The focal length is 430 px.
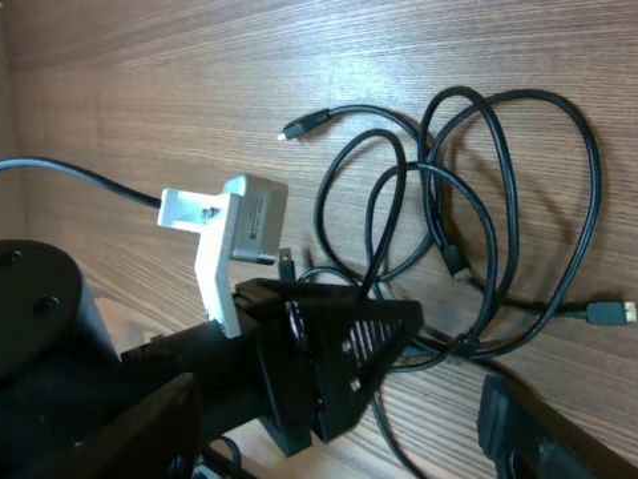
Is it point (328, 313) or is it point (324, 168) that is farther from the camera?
point (324, 168)

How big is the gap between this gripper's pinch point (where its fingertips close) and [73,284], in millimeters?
103

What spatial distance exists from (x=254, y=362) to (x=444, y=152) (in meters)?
0.199

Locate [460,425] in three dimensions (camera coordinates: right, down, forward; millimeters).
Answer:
(112, 147, 333)

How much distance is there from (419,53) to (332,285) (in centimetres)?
17.6

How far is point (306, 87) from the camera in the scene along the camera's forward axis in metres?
0.368

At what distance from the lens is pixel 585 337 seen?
267 millimetres

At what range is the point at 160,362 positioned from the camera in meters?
0.192

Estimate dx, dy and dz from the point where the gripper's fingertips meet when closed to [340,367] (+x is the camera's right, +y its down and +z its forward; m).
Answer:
(0.004, 0.026, 0.109)

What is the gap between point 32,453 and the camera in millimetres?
153

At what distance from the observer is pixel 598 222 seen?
25.3cm

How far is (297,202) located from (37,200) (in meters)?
0.544

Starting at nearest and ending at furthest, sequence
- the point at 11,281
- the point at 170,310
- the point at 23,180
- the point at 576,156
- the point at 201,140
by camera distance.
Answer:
the point at 11,281
the point at 576,156
the point at 201,140
the point at 170,310
the point at 23,180

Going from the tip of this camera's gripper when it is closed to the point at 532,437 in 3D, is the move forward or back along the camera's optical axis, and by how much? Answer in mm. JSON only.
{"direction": "back", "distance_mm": 24}

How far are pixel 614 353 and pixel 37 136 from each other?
0.784m

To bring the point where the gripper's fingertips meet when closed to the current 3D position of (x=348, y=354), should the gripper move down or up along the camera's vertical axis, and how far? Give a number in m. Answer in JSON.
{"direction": "down", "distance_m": 0.022}

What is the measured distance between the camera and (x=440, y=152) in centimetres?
30.6

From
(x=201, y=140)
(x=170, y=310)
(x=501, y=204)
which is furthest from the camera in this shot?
(x=170, y=310)

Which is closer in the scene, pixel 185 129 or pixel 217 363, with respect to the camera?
pixel 217 363

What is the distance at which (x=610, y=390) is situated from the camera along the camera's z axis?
0.864 feet

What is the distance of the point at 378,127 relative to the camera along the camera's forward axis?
0.334 m

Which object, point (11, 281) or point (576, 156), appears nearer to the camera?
point (11, 281)

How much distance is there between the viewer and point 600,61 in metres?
0.239

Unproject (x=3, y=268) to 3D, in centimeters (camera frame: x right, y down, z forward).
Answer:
(-10.4, 0.9, 14.8)

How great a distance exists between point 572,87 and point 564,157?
4.2 centimetres

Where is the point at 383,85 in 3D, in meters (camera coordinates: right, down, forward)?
(0.050, -0.117, 0.325)

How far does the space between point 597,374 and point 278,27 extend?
364mm
